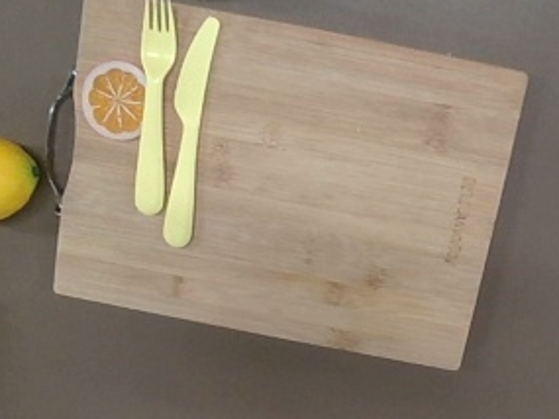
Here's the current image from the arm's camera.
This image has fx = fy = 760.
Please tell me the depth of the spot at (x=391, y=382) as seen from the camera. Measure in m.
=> 0.609 m
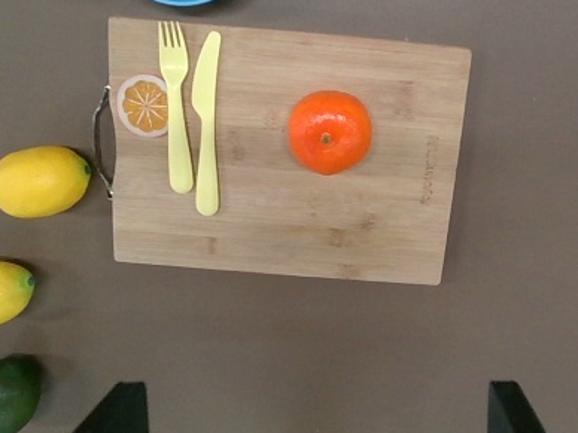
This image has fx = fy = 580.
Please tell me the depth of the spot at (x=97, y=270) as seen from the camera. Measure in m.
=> 0.621 m
